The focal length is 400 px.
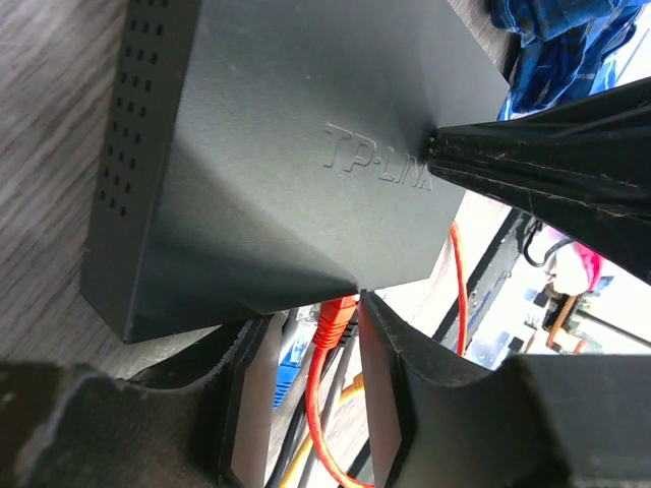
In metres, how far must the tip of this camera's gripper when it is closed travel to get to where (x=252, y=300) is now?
0.05

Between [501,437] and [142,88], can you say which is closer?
[501,437]

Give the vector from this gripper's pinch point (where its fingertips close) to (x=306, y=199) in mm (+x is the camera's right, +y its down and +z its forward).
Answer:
(-2, -30, -44)

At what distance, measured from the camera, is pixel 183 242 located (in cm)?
8.1

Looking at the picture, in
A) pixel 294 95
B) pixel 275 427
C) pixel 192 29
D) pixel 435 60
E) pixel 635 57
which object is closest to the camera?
pixel 192 29

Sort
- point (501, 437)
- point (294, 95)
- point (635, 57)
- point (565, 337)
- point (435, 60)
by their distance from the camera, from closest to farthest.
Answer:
1. point (501, 437)
2. point (294, 95)
3. point (435, 60)
4. point (635, 57)
5. point (565, 337)

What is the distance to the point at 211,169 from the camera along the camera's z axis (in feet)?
0.26

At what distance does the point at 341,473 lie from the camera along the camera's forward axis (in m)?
0.21

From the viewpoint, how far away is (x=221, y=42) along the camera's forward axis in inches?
2.75

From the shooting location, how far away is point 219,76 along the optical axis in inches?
2.84

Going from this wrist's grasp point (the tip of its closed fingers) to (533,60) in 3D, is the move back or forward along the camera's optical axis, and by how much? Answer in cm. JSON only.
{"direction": "forward", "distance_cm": 7.1}

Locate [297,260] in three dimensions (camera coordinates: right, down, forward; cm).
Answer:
(-0.8, 0.4, 11.3)

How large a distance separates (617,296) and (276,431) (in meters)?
4.34

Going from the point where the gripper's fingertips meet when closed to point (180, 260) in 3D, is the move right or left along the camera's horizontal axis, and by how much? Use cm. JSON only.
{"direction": "left", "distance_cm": 2.7}

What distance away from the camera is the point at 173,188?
7.4cm

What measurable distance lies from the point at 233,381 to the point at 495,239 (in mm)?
391

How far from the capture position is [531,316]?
90.1 cm

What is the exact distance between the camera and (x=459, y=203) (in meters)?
0.19

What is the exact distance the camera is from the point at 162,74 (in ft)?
0.23

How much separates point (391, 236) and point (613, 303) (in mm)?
4343

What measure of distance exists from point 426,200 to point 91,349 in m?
0.13

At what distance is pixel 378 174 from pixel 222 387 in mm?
83

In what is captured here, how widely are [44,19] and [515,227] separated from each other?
44.2 centimetres

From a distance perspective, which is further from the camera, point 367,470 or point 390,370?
point 367,470

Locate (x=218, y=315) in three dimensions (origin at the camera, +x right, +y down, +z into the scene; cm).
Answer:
(-2.6, 1.7, 9.8)

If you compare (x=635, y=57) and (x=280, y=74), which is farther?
(x=635, y=57)

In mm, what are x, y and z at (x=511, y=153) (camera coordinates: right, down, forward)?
(55, -28, 119)
